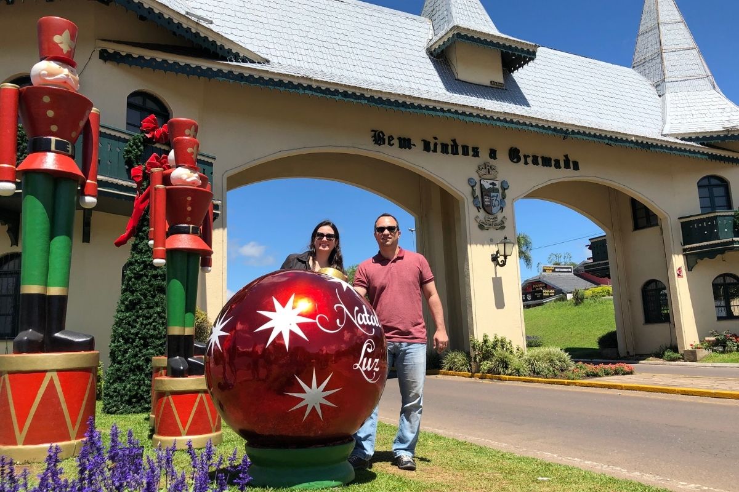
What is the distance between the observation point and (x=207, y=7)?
15172mm

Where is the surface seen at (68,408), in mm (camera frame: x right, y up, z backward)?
(-2540, -1370, -4660)

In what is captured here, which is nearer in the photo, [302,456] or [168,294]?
[302,456]

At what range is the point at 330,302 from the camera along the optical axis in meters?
3.82

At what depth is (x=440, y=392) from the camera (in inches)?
483

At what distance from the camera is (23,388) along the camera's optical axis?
4.48 m

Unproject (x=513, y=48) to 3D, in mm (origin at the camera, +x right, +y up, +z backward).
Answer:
(4779, 6552, -18266)

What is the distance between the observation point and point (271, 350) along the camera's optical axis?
3.56 metres

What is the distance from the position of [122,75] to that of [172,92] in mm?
1153

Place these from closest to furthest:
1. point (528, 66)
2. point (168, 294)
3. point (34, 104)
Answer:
1. point (34, 104)
2. point (168, 294)
3. point (528, 66)

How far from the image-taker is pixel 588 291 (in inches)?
1832

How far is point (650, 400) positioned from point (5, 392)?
394 inches

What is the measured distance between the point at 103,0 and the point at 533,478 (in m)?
12.2

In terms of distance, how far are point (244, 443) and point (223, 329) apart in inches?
102

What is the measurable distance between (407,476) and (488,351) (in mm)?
12256

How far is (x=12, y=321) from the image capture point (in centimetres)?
1156

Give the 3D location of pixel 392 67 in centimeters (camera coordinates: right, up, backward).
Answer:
(72, 561, -1731)

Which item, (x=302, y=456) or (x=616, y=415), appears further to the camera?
(x=616, y=415)

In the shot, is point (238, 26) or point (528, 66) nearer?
point (238, 26)

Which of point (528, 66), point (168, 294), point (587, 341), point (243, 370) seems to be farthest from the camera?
point (587, 341)

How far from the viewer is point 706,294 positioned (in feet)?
67.2

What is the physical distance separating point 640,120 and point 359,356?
2100 cm

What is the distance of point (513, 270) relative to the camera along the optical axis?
17.5 m
